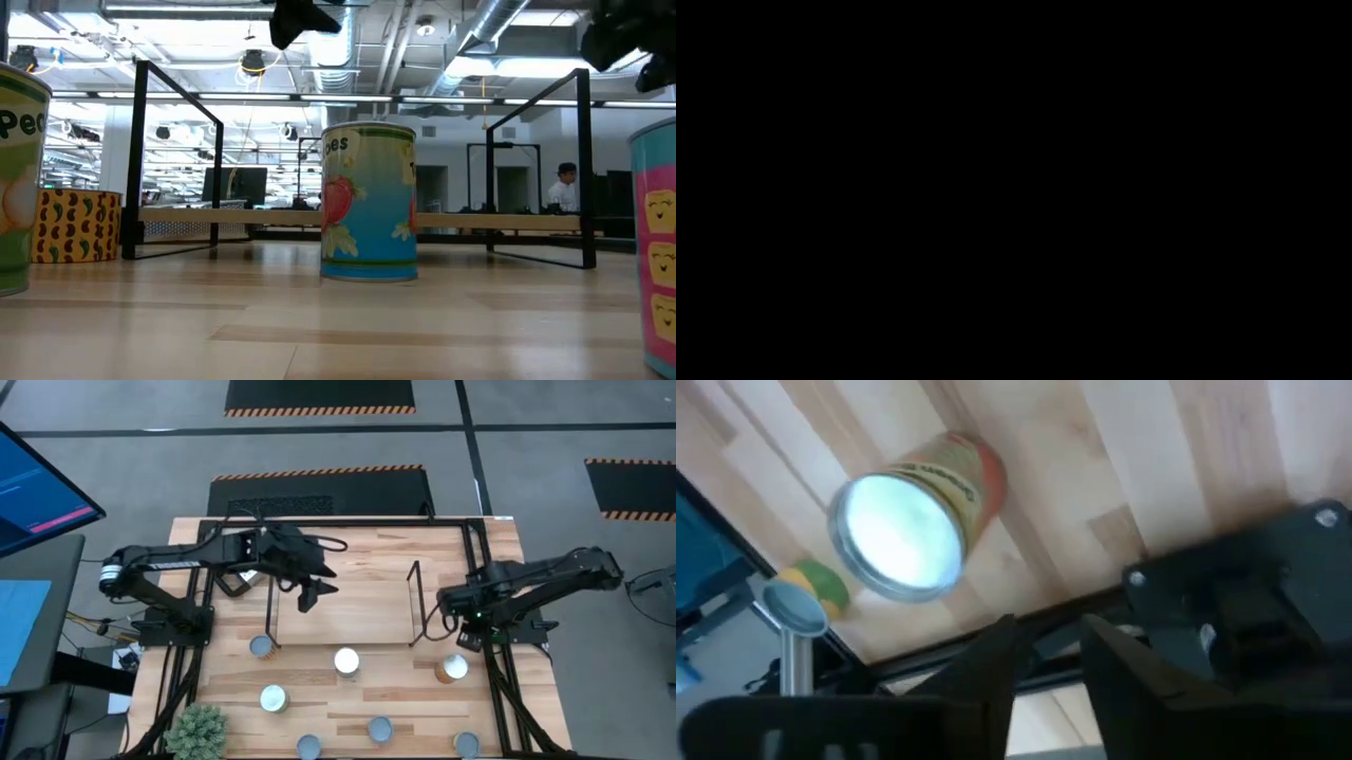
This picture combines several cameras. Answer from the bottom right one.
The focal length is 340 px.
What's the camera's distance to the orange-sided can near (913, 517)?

~5.9 inches

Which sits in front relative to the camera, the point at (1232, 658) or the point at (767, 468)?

the point at (1232, 658)

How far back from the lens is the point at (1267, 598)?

~7.2 inches

